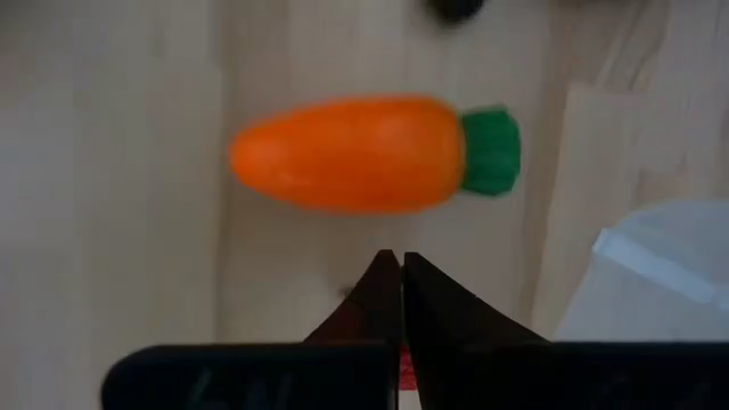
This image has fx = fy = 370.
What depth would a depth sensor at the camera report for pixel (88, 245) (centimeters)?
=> 11.9 cm
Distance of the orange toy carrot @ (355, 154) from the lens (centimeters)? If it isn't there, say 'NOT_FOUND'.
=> 10.3 cm
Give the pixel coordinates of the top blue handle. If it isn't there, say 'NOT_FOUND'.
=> NOT_FOUND
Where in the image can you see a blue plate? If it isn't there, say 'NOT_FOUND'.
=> NOT_FOUND
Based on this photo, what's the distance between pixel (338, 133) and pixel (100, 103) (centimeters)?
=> 7.8 cm
